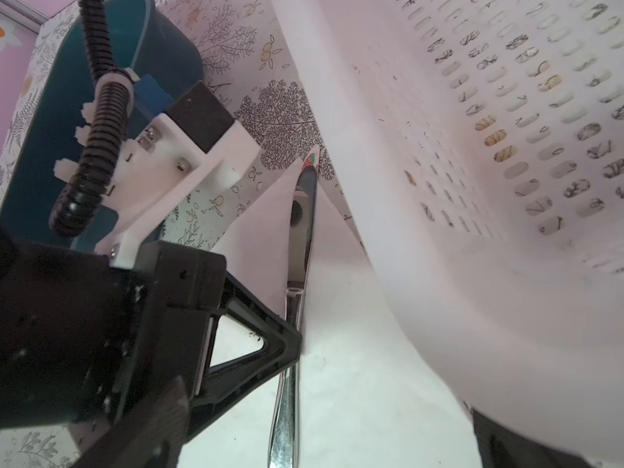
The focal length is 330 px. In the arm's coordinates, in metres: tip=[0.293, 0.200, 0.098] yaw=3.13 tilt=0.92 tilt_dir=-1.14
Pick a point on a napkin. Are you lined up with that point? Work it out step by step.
Napkin: at (372, 404)
Spot straight below the gripper: (409, 367)
Error right in the picture ≈ -0.021 m
Error up in the picture ≈ -0.017 m
Picture right, in the arm's axes = (cos(yaw), sin(yaw)) = (cos(3.13), sin(3.13)) = (-1.000, 0.012)
Picture up, in the arm's axes = (-sin(yaw), cos(yaw)) = (-0.012, -1.000)
Move = error right × picture right + error up × picture up = -0.021 × (-1.000, 0.012) + (-0.017) × (-0.012, -1.000) = (0.021, 0.017) m
Goal = tip + move = (0.293, 0.200) + (0.021, 0.017) = (0.314, 0.217) m
Distance to move = √(0.021² + 0.017²) = 0.027 m
Lined up (within 0.02 m)? 0.027 ≥ 0.02, so no
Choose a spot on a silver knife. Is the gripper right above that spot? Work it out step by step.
Silver knife: at (297, 236)
Spot straight below the gripper: (409, 367)
Error right in the picture ≈ -0.066 m
Error up in the picture ≈ 0.070 m
Picture right, in the arm's axes = (cos(yaw), sin(yaw)) = (cos(3.13), sin(3.13)) = (-1.000, 0.012)
Picture up, in the arm's axes = (-sin(yaw), cos(yaw)) = (-0.012, -1.000)
Move = error right × picture right + error up × picture up = -0.066 × (-1.000, 0.012) + 0.070 × (-0.012, -1.000) = (0.065, -0.071) m
Goal = tip + move = (0.293, 0.200) + (0.065, -0.071) = (0.358, 0.129) m
Distance to move = √(0.065² + (-0.071)²) = 0.096 m
Lined up (within 0.02 m)? 0.096 ≥ 0.02, so no
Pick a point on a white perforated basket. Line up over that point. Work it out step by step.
White perforated basket: at (576, 126)
Spot straight below the gripper: (409, 367)
Error right in the picture ≈ 0.089 m
Error up in the picture ≈ 0.100 m
Picture right, in the arm's axes = (cos(yaw), sin(yaw)) = (cos(3.13), sin(3.13)) = (-1.000, 0.012)
Picture up, in the arm's axes = (-sin(yaw), cos(yaw)) = (-0.012, -1.000)
Move = error right × picture right + error up × picture up = 0.089 × (-1.000, 0.012) + 0.100 × (-0.012, -1.000) = (-0.090, -0.099) m
Goal = tip + move = (0.293, 0.200) + (-0.090, -0.099) = (0.203, 0.101) m
Distance to move = √((-0.090)² + (-0.099)²) = 0.134 m
Lined up to begin with (within 0.02 m)? 0.134 ≥ 0.02, so no
